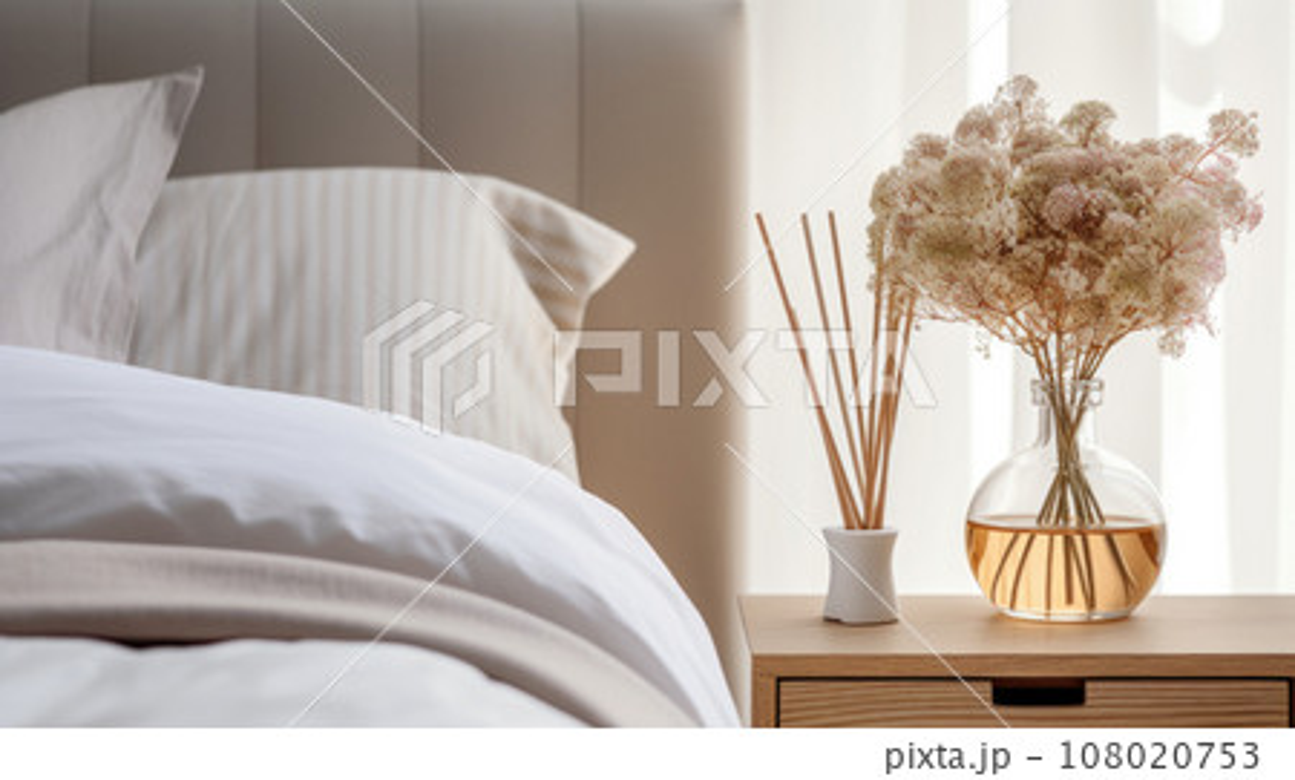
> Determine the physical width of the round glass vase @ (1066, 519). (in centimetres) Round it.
around 16 cm
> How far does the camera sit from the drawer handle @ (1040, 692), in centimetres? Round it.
around 174 cm
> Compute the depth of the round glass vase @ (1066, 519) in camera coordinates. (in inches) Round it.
around 70 in
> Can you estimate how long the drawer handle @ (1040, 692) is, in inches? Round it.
around 3 in
